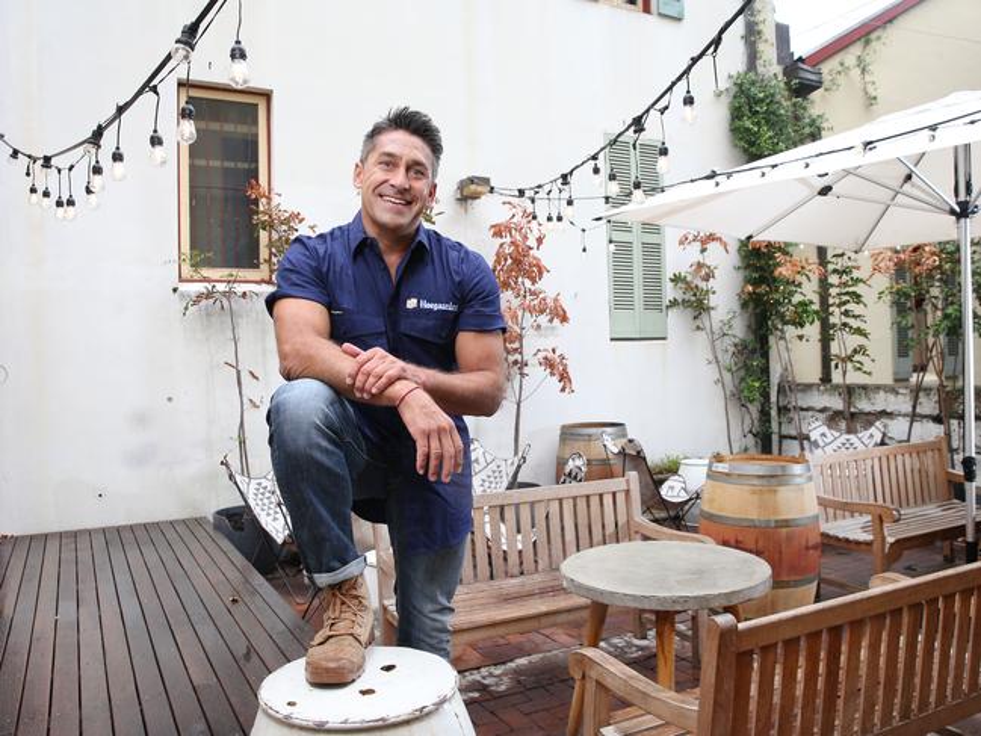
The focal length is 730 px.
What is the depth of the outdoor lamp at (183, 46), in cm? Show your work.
Edges: (192, 24), (175, 61)
Real size ~ 15.3 cm
Apparent size = sqrt((192 - 175)**2 + (61 - 24)**2) = 41 px
Distance from the camera = focal length * real size / apparent size = 730 * 15.3 / 41 = 272.4 cm
